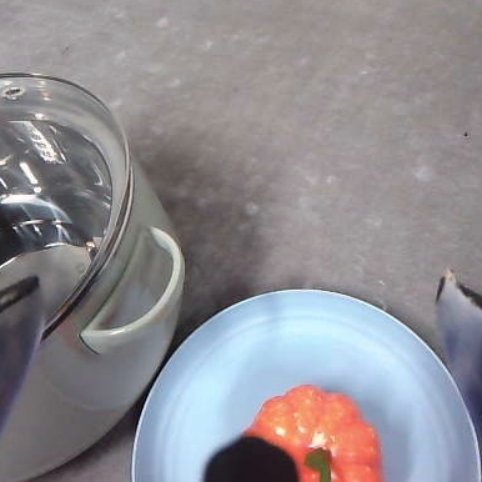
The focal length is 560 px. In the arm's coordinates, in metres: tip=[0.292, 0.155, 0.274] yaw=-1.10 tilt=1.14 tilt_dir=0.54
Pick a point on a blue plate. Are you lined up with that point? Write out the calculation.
Blue plate: at (275, 341)
Going straight down, the gripper lands: below the picture
Gap right in the picture ≈ -0.008 m
Gap up in the picture ≈ 0.117 m
Picture right, in the arm's axes = (cos(yaw), sin(yaw)) = (cos(-1.10), sin(-1.10)) = (0.454, -0.891)
Picture up, in the arm's axes = (-sin(yaw), cos(yaw)) = (0.891, 0.454)
Move = gap right × picture right + gap up × picture up = -0.008 × (0.454, -0.891) + 0.117 × (0.891, 0.454) = (0.101, 0.060) m
Goal = tip + move = (0.292, 0.155) + (0.101, 0.060) = (0.393, 0.215) m
Distance to move = √(0.101² + 0.060²) = 0.117 m
Lined up (within 0.02 m)? 0.117 ≥ 0.02, so no
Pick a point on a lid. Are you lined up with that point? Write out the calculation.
Lid: at (9, 165)
Going straight down, the gripper lands: below the picture
Gap right in the picture ≈ -0.200 m
Gap up in the picture ≈ 0.231 m
Picture right, in the arm's axes = (cos(yaw), sin(yaw)) = (cos(-1.10), sin(-1.10)) = (0.454, -0.891)
Picture up, in the arm's axes = (-sin(yaw), cos(yaw)) = (0.891, 0.454)
Move = gap right × picture right + gap up × picture up = -0.200 × (0.454, -0.891) + 0.231 × (0.891, 0.454) = (0.115, 0.283) m
Goal = tip + move = (0.292, 0.155) + (0.115, 0.283) = (0.407, 0.438) m
Distance to move = √(0.115² + 0.283²) = 0.305 m
Lined up (within 0.02 m)? 0.305 ≥ 0.02, so no
